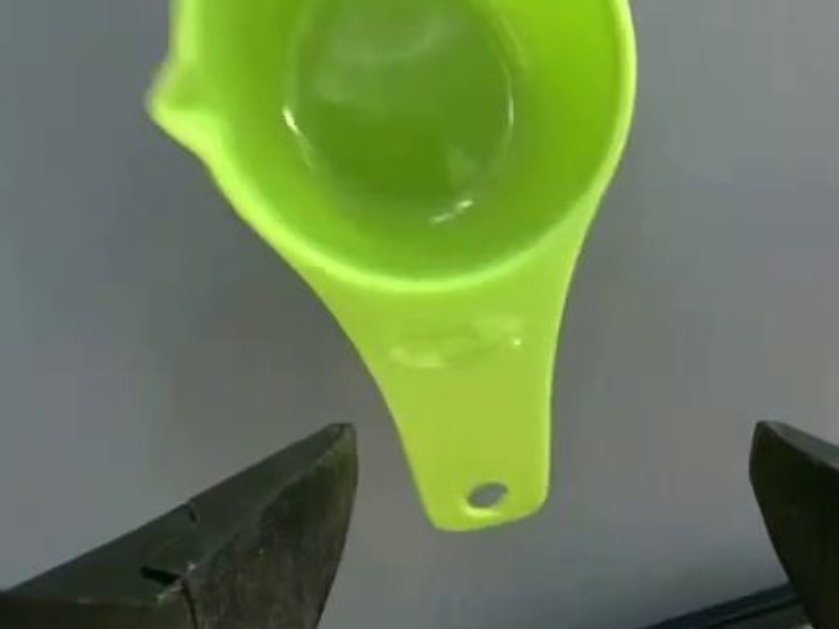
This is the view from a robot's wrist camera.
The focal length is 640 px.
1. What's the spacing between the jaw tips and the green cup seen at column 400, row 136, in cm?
9.1 cm away.
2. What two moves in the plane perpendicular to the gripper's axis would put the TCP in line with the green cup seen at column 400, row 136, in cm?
Move the gripper 3.7 cm left and 5.1 cm up.
